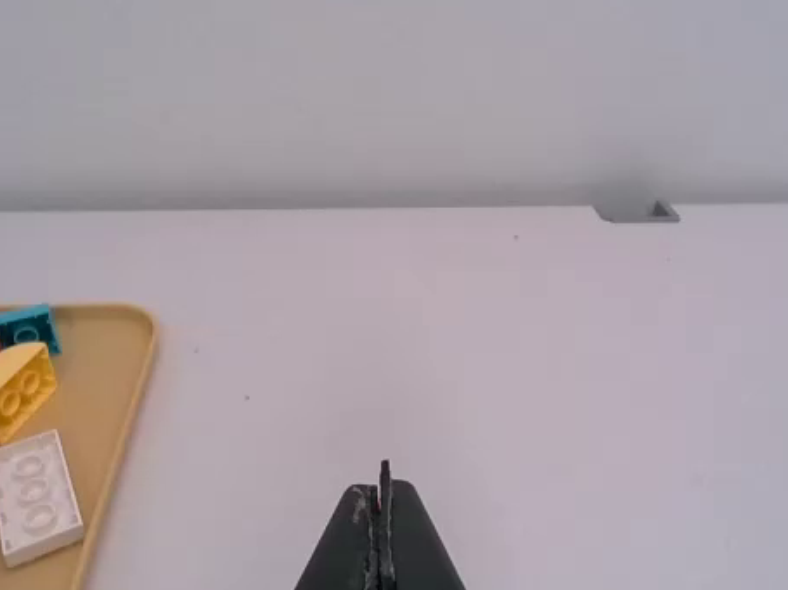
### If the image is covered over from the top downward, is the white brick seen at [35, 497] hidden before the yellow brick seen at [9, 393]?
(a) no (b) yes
a

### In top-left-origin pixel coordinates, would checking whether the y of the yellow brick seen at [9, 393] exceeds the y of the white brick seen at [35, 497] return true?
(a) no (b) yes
a

